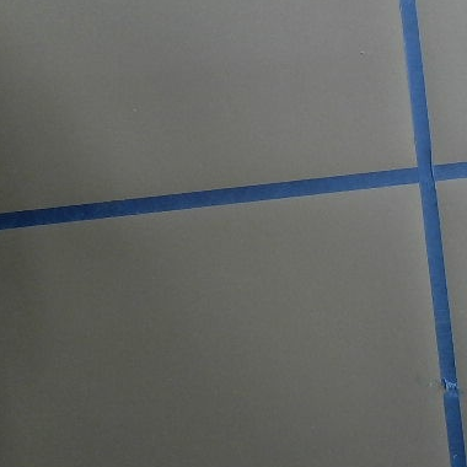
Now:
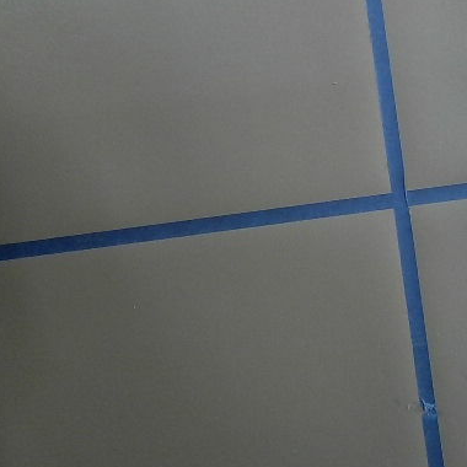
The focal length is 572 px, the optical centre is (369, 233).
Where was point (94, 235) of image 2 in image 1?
[112, 203]
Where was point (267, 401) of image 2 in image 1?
[286, 376]
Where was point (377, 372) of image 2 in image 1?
[399, 350]
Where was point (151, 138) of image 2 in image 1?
[172, 105]
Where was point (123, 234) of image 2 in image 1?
[142, 203]
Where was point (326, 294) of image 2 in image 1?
[348, 269]
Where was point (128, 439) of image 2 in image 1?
[144, 412]
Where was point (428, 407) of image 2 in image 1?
[449, 386]
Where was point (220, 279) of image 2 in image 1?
[241, 251]
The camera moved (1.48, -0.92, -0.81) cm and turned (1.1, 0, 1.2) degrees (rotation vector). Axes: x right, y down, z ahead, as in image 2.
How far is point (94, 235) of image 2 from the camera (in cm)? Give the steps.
Match in image 1: (112, 203)
Lens distortion: small
Corrected for the turn = (112, 203) rotated by (-1.1, 0, -1.2) degrees = (112, 219)
Parallax in x = 112 - 94 = 18 px
Pixels from centre = 112 - 369 = -257 px
Depth = (focal length * move right - pixels from centre * move ahead) / parallax = (572 * 1.48 - (-257) * (-0.81)) / 18 = (846.56 - 208.17) / 18 = 638.39 / 18 = 35.5 cm
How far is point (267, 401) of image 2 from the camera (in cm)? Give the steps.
Match in image 1: (286, 376)
Lens distortion: small
Corrected for the turn = (286, 376) rotated by (-1.1, 0, -1.2) degrees = (289, 389)
Parallax in x = 289 - 267 = 22 px
Pixels from centre = 289 - 369 = -80 px
Depth = (focal length * move right - pixels from centre * move ahead) / parallax = (572 * 1.48 - (-80) * (-0.81)) / 22 = (846.56 - 64.8) / 22 = 781.76 / 22 = 35.5 cm
